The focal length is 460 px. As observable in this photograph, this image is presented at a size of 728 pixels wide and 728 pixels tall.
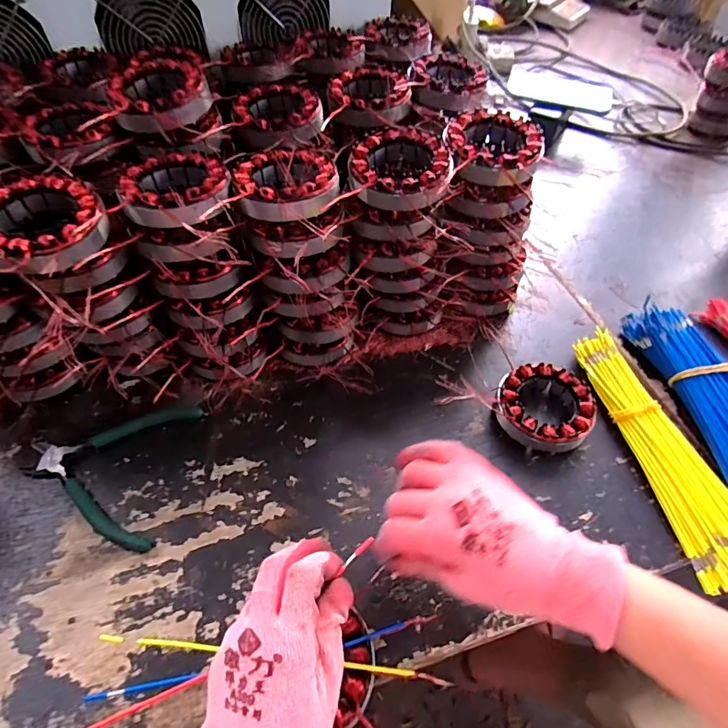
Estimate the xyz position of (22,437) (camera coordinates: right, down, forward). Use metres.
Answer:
(-0.315, 0.068, 0.420)

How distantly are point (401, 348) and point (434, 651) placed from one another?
0.285m

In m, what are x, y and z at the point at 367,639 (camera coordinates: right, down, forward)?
(0.002, 0.182, 0.300)

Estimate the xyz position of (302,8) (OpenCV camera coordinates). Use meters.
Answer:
(-0.077, -0.444, 0.569)

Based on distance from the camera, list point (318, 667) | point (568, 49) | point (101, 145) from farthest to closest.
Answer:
point (568, 49)
point (101, 145)
point (318, 667)

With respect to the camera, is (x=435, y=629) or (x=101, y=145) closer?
(x=435, y=629)

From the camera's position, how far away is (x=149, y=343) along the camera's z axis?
0.450 meters

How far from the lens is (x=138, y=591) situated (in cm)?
34.3

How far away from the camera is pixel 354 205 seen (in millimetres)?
400

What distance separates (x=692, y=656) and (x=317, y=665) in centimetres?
20.2

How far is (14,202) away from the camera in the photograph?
0.345 metres

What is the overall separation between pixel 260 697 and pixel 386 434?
236 millimetres

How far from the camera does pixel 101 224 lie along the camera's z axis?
347 millimetres

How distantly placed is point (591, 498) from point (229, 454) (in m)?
0.325

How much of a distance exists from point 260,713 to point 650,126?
101.6 cm

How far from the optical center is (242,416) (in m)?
0.441

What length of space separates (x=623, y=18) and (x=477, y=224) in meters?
1.156

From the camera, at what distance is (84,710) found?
0.968ft

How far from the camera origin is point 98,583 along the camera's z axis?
1.131ft

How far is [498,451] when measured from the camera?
42.6 centimetres

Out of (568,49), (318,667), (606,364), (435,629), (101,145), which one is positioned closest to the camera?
(318,667)

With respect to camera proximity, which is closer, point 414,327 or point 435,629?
point 435,629
